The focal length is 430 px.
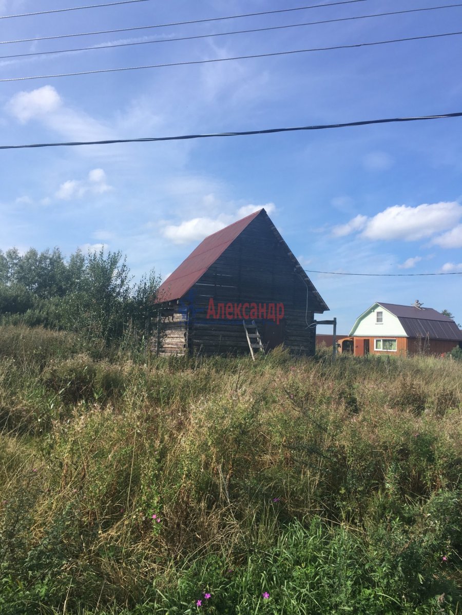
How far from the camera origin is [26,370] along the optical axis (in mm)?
8141

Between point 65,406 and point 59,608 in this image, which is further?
point 65,406

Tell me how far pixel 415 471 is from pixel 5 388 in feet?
20.6

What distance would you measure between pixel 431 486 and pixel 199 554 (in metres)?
2.75

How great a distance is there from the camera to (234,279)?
18.2 meters

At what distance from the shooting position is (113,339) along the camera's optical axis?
13344 millimetres

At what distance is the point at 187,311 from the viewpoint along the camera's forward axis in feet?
57.3

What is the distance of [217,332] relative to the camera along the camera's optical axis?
17.6 metres

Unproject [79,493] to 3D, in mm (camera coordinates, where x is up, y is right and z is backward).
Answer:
(-1553, -1262, -3582)

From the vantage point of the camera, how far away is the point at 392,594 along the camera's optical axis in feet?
9.75

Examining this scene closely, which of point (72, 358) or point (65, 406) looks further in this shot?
point (72, 358)

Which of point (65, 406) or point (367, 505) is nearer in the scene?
point (367, 505)

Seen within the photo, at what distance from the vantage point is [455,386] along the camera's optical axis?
32.8 ft

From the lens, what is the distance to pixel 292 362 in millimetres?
12406

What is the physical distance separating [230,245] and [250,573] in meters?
15.8

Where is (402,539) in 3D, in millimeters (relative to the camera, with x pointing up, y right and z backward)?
(-1679, 1238, -3104)

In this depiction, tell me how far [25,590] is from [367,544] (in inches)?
103

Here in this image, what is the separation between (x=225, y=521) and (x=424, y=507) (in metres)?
1.71

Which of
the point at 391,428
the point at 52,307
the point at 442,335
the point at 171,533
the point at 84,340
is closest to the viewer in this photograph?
the point at 171,533

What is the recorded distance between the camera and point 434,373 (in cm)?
1248

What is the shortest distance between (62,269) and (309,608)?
125 feet

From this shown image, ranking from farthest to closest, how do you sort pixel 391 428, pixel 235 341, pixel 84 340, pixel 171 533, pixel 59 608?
pixel 235 341, pixel 84 340, pixel 391 428, pixel 171 533, pixel 59 608

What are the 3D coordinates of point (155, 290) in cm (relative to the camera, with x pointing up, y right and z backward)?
(72, -317, -1798)
